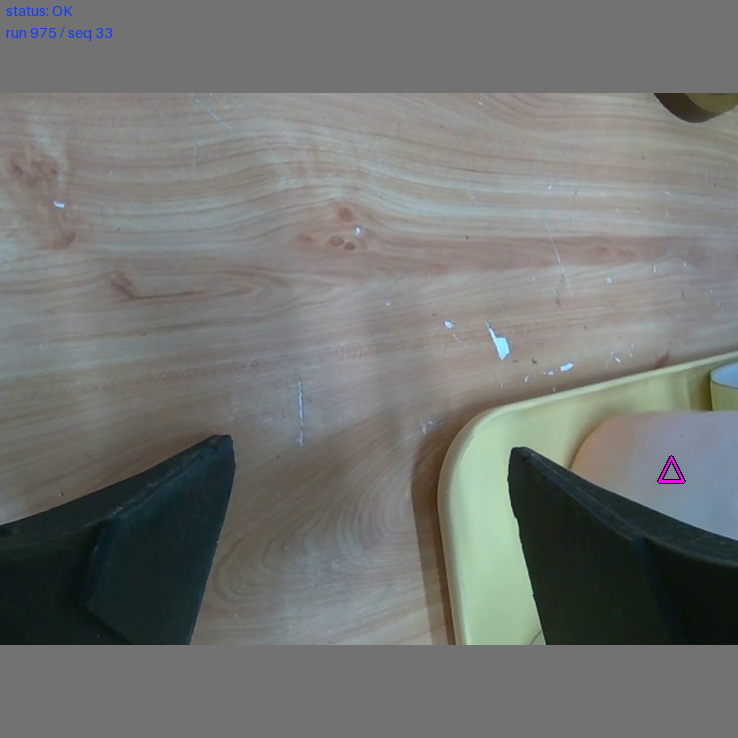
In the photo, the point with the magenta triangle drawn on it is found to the right of the gripper.
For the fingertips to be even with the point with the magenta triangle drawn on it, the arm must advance 1.4 cm.
